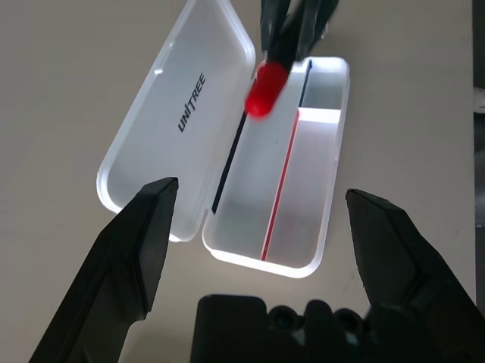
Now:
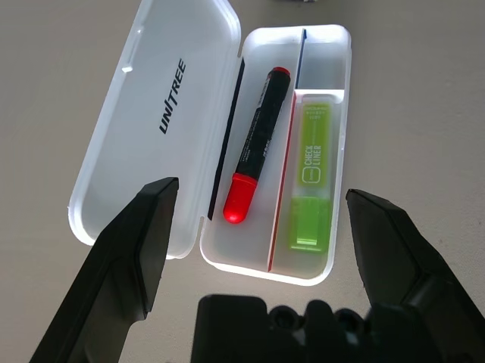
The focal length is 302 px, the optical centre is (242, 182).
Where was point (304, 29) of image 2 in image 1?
[310, 59]
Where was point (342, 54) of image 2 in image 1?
[341, 82]
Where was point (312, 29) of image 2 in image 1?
[317, 60]
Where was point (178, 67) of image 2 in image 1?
[199, 80]
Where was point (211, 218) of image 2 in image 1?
[214, 211]
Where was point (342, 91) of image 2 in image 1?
[339, 111]
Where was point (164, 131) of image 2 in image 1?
[182, 130]
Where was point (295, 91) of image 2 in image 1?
[298, 108]
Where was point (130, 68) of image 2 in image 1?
[161, 71]
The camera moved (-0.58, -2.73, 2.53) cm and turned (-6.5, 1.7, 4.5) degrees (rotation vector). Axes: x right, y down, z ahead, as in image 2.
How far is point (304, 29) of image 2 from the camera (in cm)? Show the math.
In image 1: (310, 59)
Lens distortion: small
Corrected for the turn = (310, 59) rotated by (6.5, -1.7, -4.5) degrees = (292, 13)
Shift in y = 13 − 29 = -16 px
Pixels from centre = 13 − 182 = -169 px
Depth = (focal length × move down − pixels from centre × move ahead) ÷ shift = (302 × (-2.73) − (-169) × 2.53) ÷ (-16) = (-824.46 − (-427.57)) ÷ (-16) = -396.89 ÷ (-16) = 24.8 cm
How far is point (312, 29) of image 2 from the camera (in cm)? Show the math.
In image 1: (317, 60)
Lens distortion: small
Corrected for the turn = (317, 60) rotated by (6.5, -1.7, -4.5) degrees = (300, 13)
Shift in y = 13 − 29 = -16 px
Pixels from centre = 13 − 182 = -169 px
Depth = (focal length × move down − pixels from centre × move ahead) ÷ shift = (302 × (-2.73) − (-169) × 2.53) ÷ (-16) = (-824.46 − (-427.57)) ÷ (-16) = -396.89 ÷ (-16) = 24.8 cm
